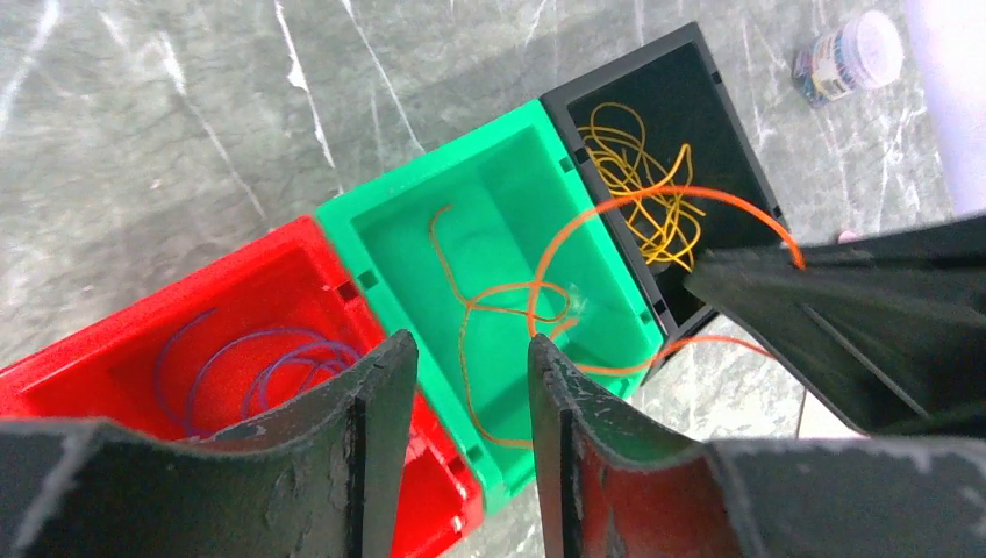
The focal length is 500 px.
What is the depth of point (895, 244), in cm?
14.8
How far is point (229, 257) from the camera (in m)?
0.188
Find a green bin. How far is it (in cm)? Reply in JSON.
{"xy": [488, 186], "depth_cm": 30.7}
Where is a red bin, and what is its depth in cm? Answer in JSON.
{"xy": [70, 366], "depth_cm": 16.7}
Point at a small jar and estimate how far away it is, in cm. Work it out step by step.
Pixel: (855, 52)
Endpoints: (834, 33), (862, 88)
Span in pixels = √((862 - 834)² + (88 - 33)²) = 62 px
Real span ≈ 5.0 cm
Depth = focal length · real span / span in pixels = 500 · 5.0 / 62 = 40.3 cm
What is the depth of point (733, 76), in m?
0.408
